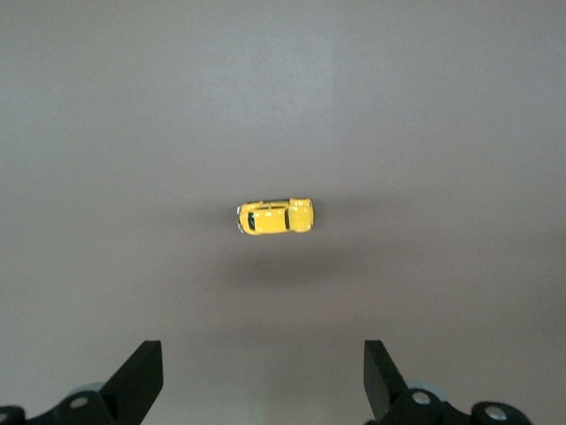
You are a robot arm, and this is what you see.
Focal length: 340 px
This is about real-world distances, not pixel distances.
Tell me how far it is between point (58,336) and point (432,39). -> 72 centimetres or so.
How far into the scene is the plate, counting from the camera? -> There isn't a plate in this view.
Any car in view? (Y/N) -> Y.
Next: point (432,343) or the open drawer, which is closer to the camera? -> I can't spot any open drawer.
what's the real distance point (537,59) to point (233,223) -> The distance is about 47 centimetres.
